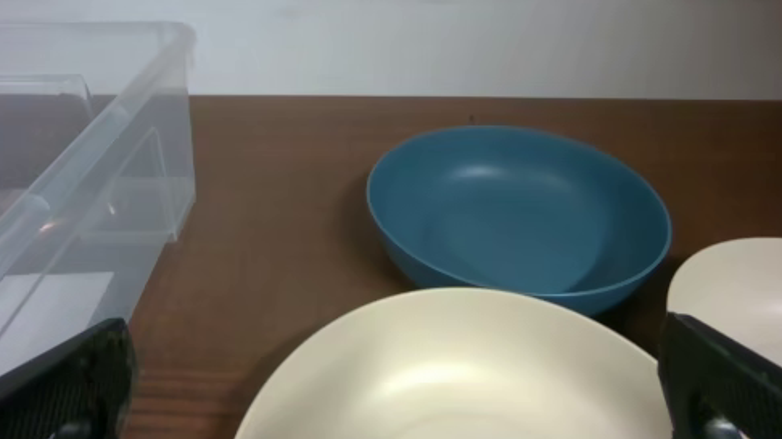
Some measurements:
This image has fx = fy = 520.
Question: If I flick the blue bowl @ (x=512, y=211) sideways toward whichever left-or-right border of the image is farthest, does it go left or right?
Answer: Left.

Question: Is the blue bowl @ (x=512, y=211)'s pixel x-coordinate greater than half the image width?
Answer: Yes.

